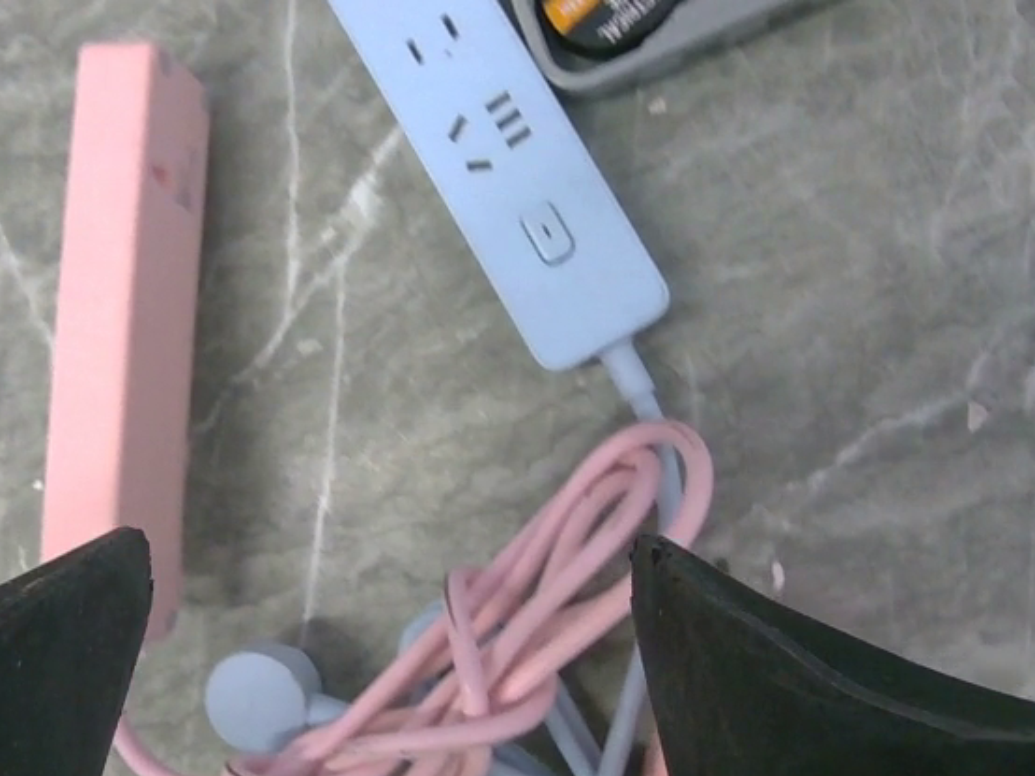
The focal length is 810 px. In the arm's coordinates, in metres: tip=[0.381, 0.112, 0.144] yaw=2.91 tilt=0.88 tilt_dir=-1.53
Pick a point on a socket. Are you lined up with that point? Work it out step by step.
Socket: at (499, 148)
Spot straight below the gripper: (522, 490)
Offset right in the picture ~ -0.002 m
Offset up in the picture ~ 0.106 m
Picture right, in the arm's axes = (cos(yaw), sin(yaw)) = (cos(2.91), sin(2.91)) = (-0.973, 0.230)
Picture up, in the arm's axes = (-sin(yaw), cos(yaw)) = (-0.230, -0.973)
Move = offset right * picture right + offset up * picture up = -0.002 * (-0.973, 0.230) + 0.106 * (-0.230, -0.973) = (-0.022, -0.104) m
New position = tip + move = (0.381, 0.112) + (-0.022, -0.104) = (0.359, 0.008) m
Length of the move = sqrt((-0.022)**2 + (-0.104)**2) = 0.106 m
Lined up (within 0.02 m)? 0.106 >= 0.02, so no
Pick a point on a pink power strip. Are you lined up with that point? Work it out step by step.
Pink power strip: at (142, 116)
Spot straight below the gripper: (522, 490)
Offset right in the picture ~ -0.115 m
Offset up in the picture ~ 0.121 m
Picture right, in the arm's axes = (cos(yaw), sin(yaw)) = (cos(2.91), sin(2.91)) = (-0.973, 0.230)
Picture up, in the arm's axes = (-sin(yaw), cos(yaw)) = (-0.230, -0.973)
Move = offset right * picture right + offset up * picture up = -0.115 * (-0.973, 0.230) + 0.121 * (-0.230, -0.973) = (0.084, -0.144) m
New position = tip + move = (0.381, 0.112) + (0.084, -0.144) = (0.465, -0.032) m
Length of the move = sqrt(0.084**2 + (-0.144)**2) = 0.167 m
Lined up (within 0.02 m)? 0.167 >= 0.02, so no
